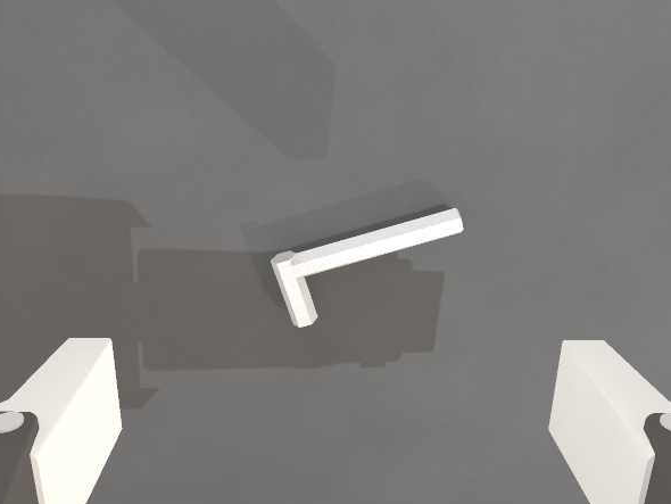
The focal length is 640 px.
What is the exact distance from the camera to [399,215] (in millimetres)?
150

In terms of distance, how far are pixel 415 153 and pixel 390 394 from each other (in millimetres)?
66

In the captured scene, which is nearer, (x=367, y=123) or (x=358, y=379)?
(x=367, y=123)

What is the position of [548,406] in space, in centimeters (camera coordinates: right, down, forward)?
(5.9, 4.3, 17.5)

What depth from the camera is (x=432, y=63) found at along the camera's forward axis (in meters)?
0.14

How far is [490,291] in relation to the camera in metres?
0.16

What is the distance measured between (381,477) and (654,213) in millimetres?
101

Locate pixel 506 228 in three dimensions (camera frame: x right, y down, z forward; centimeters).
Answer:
(4.1, -0.6, 15.3)

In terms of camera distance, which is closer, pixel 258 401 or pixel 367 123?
pixel 367 123

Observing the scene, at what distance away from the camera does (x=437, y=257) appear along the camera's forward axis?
15.5 centimetres

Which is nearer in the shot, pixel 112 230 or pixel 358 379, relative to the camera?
pixel 112 230

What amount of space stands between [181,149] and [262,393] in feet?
0.22

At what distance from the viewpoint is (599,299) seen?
6.40 inches

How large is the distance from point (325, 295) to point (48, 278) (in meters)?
0.07

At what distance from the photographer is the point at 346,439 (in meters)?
0.18

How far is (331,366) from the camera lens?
16.6 cm

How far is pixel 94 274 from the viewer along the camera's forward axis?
0.15 metres
